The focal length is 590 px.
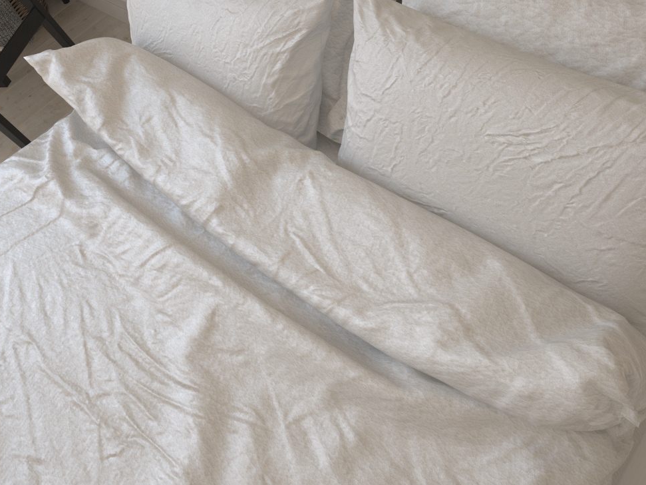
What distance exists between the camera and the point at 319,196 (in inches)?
33.5

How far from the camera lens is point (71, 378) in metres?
0.87

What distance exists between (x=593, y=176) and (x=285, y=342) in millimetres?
421

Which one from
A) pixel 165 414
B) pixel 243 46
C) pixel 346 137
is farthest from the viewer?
pixel 243 46

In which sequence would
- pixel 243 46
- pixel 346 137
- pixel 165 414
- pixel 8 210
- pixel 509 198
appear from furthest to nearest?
pixel 8 210
pixel 243 46
pixel 346 137
pixel 165 414
pixel 509 198

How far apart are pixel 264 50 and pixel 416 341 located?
53 cm

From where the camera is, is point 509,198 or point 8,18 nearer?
point 509,198

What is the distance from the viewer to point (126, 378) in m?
0.85

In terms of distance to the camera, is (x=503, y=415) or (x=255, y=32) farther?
(x=255, y=32)

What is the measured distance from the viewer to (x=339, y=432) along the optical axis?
2.42ft

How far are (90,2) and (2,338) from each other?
1.77m

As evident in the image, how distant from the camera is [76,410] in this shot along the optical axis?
33.0 inches

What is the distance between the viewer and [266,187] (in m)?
0.90

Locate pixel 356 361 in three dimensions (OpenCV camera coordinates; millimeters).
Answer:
(41, 145, 742)

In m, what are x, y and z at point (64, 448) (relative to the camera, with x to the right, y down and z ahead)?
(-0.35, 0.27, 0.81)

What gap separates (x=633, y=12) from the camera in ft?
2.22

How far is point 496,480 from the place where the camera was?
2.21ft

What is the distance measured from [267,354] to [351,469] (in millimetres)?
177

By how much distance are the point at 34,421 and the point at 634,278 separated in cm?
80

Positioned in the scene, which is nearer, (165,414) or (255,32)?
(165,414)

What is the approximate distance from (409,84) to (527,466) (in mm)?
474

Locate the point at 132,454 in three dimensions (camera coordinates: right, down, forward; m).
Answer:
(-0.25, 0.27, 0.79)

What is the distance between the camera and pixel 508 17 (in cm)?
75
